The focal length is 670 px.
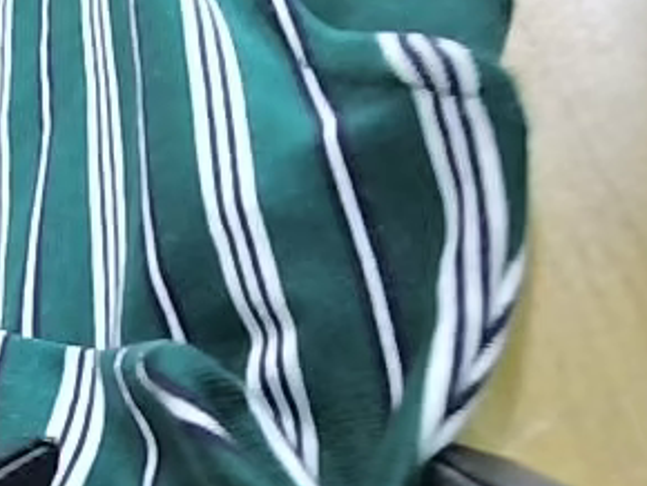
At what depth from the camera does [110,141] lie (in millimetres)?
162

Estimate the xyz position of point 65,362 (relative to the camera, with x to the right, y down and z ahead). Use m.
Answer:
(-0.048, 0.022, 0.120)

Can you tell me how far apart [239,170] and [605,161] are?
0.059 metres

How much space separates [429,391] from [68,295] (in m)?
0.084

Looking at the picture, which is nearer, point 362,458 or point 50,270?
point 362,458

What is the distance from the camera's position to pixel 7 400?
0.385 feet

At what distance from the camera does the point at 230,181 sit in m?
0.126

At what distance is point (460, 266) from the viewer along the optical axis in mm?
107

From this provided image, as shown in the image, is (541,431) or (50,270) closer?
(541,431)

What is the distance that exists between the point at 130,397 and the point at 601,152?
8.4 cm

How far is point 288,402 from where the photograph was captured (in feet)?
0.328

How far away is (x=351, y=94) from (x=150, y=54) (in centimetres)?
6.3

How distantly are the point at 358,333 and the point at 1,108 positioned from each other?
0.473 ft

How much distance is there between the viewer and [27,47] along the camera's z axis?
204mm

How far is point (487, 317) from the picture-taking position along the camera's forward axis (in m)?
0.104

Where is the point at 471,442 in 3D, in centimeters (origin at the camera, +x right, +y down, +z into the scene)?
(2.1, 2.9, 9.7)

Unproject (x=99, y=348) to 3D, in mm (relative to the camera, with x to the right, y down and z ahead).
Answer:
(-42, 19, 122)

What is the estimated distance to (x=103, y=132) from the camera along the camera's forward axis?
0.541 feet

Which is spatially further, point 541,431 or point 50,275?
point 50,275

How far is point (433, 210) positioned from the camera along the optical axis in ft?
0.354
